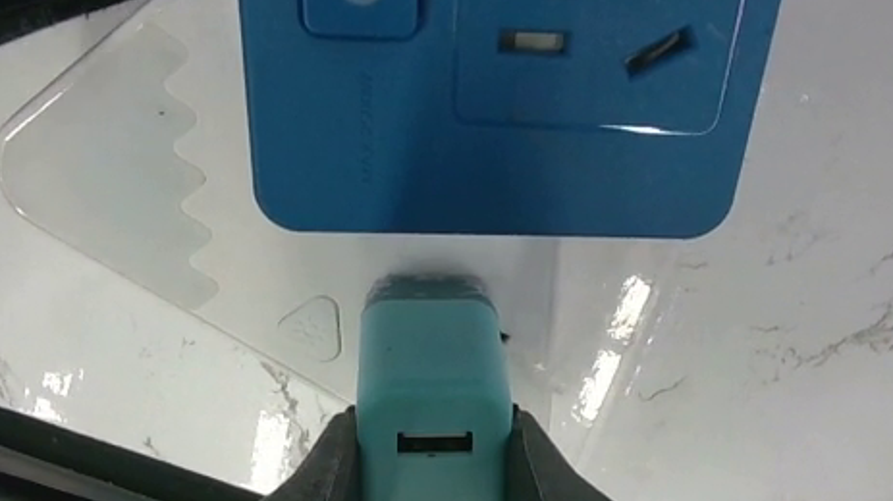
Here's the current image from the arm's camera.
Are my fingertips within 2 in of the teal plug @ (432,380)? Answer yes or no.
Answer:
yes
